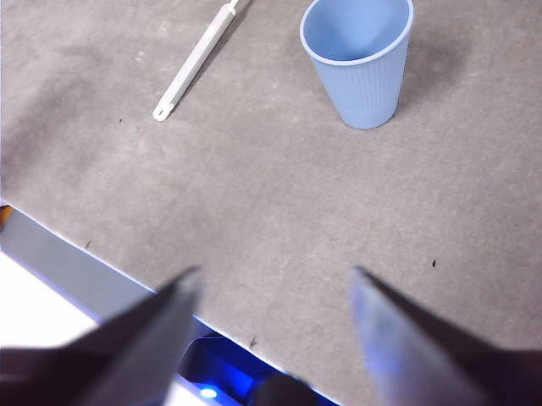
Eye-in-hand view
You're looking through the wrist camera. How would you move to aim straight at the cup? Use millimetres.

69 mm to the right, then 83 mm up.

Tell me how far into the scene the cup sits, measured from the camera. Use millimetres.

339 mm.

